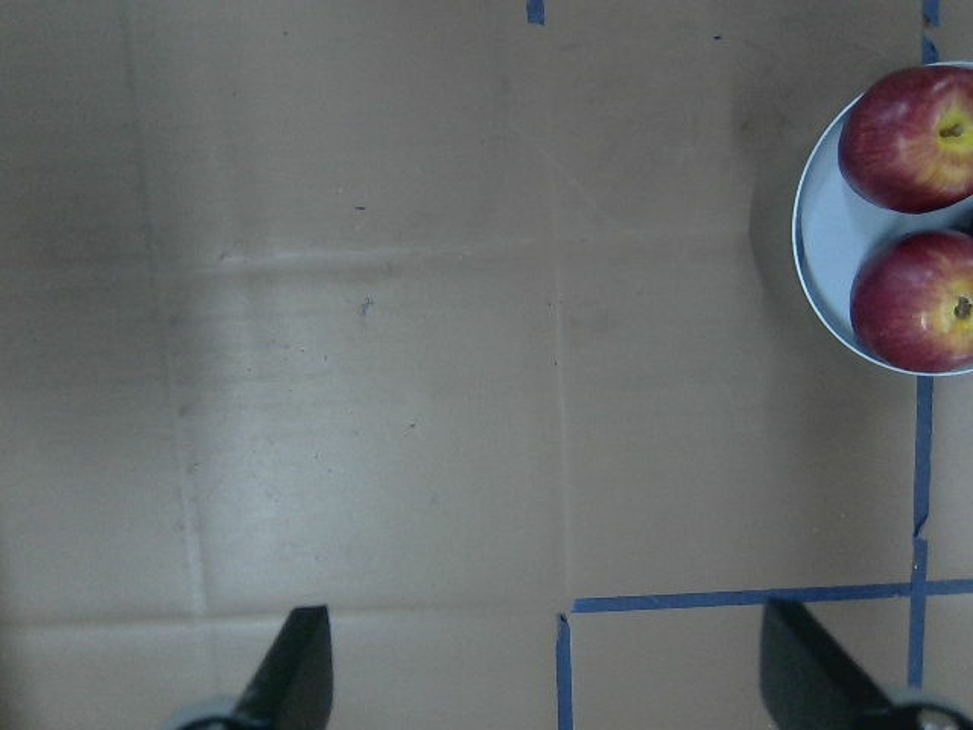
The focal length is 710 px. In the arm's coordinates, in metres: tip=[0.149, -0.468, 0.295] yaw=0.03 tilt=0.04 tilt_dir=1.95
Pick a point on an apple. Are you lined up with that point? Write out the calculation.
Apple: pixel (906, 133)
Spot straight below the gripper: (518, 425)
Error right in the picture ≈ 0.202 m
Error up in the picture ≈ 0.160 m
Picture right, in the arm's axes = (cos(yaw), sin(yaw)) = (cos(0.03), sin(0.03)) = (1.000, 0.030)
Picture up, in the arm's axes = (-sin(yaw), cos(yaw)) = (-0.030, 1.000)
Move = error right × picture right + error up × picture up = 0.202 × (1.000, 0.030) + 0.160 × (-0.030, 1.000) = (0.197, 0.166) m
New position = tip + move = (0.149, -0.468) + (0.197, 0.166) = (0.346, -0.302) m
Distance to move = √(0.197² + 0.166²) = 0.258 m
Lined up (within 0.02 m)? 0.258 ≥ 0.02, so no
